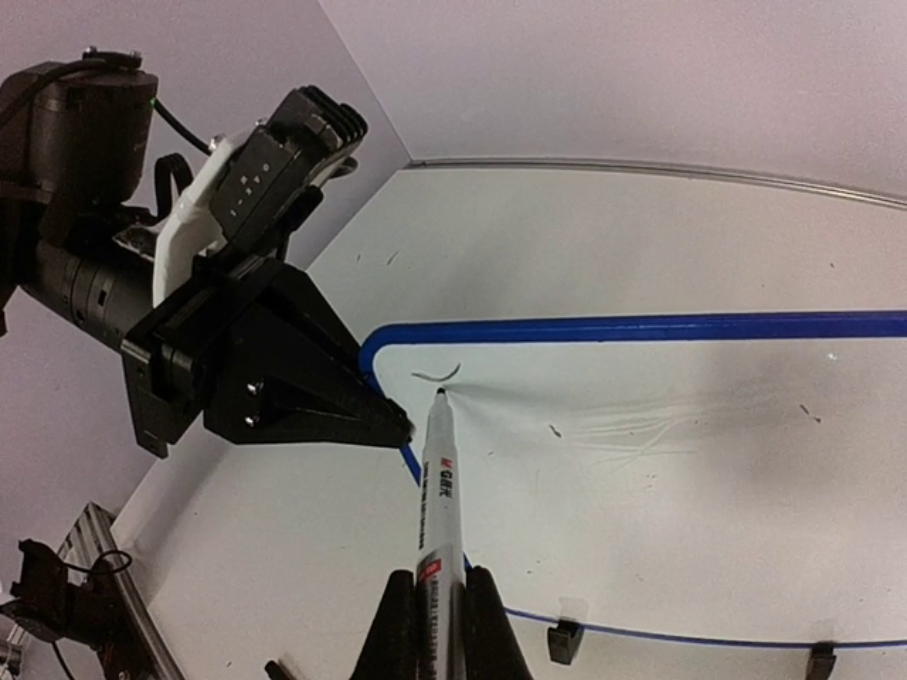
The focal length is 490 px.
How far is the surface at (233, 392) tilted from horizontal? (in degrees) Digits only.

78

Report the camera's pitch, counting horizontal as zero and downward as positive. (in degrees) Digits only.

43

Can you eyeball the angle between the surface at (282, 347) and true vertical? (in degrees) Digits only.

27

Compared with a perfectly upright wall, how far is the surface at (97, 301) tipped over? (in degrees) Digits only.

32

